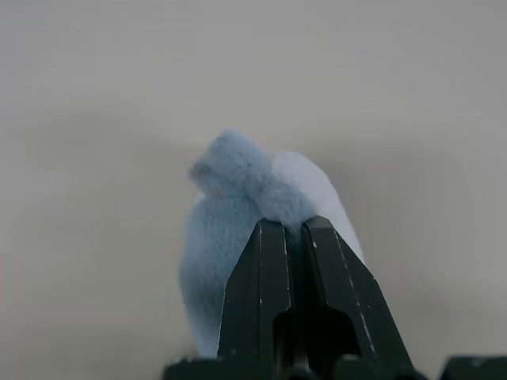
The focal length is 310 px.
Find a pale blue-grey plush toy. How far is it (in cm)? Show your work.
Pixel: (247, 184)
Edges: (180, 270), (324, 175)
Size in pixels = √((324 - 180)² + (270 - 175)²) = 173 px
Actual size ≈ 5.6 cm
Distance = focal length × actual size / size in pixels = 310 × 5.6 / 173 = 10.0 cm
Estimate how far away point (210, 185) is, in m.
0.098
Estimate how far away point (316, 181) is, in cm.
9.5
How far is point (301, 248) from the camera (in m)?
0.082
